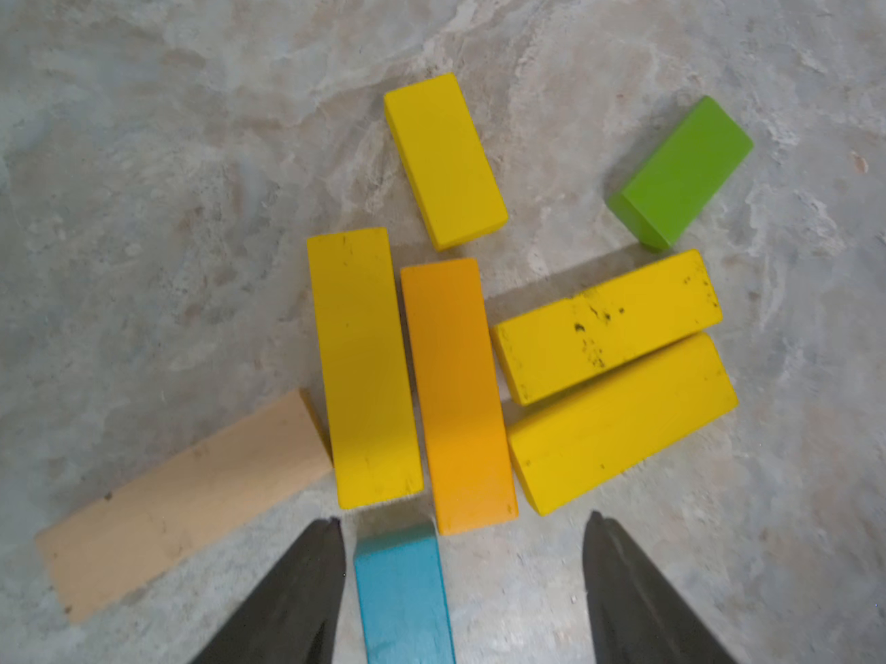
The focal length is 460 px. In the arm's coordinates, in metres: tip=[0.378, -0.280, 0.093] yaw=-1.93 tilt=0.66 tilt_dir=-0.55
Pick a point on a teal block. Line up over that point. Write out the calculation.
Teal block: at (403, 596)
Going straight down, the gripper lands at: (436, 459)
Error right in the picture ≈ -0.011 m
Error up in the picture ≈ -0.042 m
Picture right, in the arm's axes = (cos(yaw), sin(yaw)) = (cos(-1.93), sin(-1.93)) = (-0.352, -0.936)
Picture up, in the arm's axes = (-sin(yaw), cos(yaw)) = (0.936, -0.352)
Move = error right × picture right + error up × picture up = -0.011 × (-0.352, -0.936) + (-0.042) × (0.936, -0.352) = (-0.035, 0.025) m
Target = tip + move = (0.378, -0.280) + (-0.035, 0.025) = (0.343, -0.255) m
Distance to move = √((-0.035)² + 0.025²) = 0.043 m
Lined up already (within 0.02 m)? 0.043 ≥ 0.02, so no
